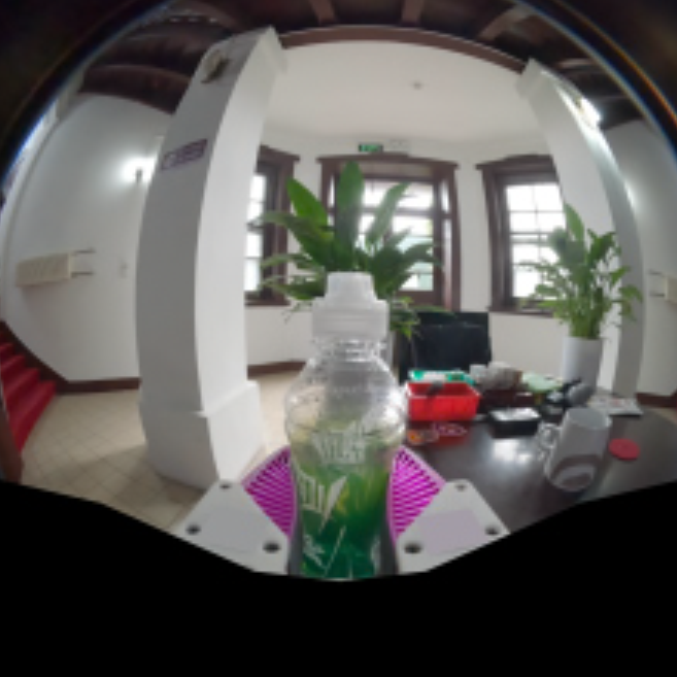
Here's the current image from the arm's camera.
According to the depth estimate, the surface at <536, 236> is 99.9 inches from the camera.
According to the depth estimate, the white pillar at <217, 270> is 44.8 inches from the camera.
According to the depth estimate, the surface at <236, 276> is 52.0 inches from the camera.
